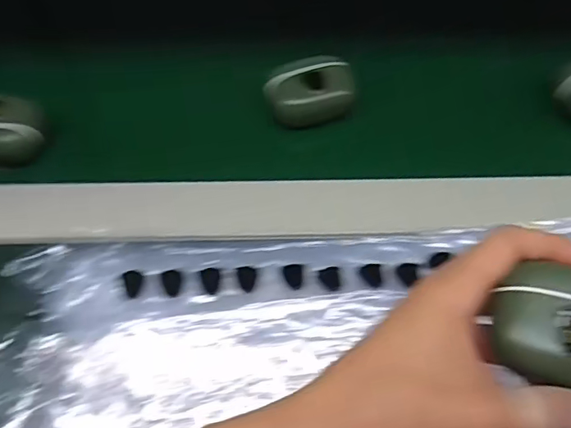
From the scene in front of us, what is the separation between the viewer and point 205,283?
0.290 meters

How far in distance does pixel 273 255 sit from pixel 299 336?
0.052 metres

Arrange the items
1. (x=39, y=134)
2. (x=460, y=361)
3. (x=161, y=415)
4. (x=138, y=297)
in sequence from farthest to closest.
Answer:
(x=39, y=134), (x=138, y=297), (x=161, y=415), (x=460, y=361)

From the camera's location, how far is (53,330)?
0.284m

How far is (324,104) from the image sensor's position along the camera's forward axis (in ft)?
1.119

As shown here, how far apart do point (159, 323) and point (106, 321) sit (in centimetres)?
2.9

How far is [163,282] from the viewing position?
28.9 cm

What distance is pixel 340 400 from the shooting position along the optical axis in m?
0.176

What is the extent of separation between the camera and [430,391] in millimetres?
170

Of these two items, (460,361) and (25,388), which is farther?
(25,388)

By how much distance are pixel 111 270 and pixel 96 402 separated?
0.239ft

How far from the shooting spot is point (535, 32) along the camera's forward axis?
2.572ft

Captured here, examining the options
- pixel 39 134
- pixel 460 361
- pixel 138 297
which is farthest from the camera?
pixel 39 134

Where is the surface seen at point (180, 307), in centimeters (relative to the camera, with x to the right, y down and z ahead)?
(-5.8, 5.1, 28.2)

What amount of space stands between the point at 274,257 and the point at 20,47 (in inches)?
30.17

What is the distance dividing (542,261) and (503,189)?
389mm

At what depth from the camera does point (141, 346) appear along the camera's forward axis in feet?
0.885

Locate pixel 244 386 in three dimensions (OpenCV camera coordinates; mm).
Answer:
(-21, 88, 264)

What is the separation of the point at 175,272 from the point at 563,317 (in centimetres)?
19.5

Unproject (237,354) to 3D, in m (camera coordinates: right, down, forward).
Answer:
(-0.025, 0.074, 0.270)

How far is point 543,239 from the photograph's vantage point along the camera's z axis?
0.672ft

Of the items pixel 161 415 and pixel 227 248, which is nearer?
pixel 161 415
